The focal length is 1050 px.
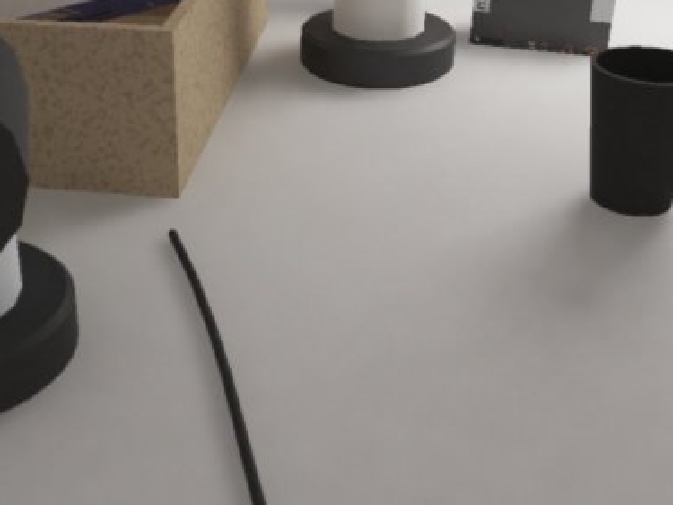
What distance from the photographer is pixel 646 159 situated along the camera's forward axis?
26.87 inches

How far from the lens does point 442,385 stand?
1.785 ft

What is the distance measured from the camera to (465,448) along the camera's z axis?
504 mm

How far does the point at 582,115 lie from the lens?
33.65 inches

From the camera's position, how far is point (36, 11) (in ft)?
2.670

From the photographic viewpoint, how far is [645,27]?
1.054 metres

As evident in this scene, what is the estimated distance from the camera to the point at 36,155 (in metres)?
0.702

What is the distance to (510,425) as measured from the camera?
1.708 ft
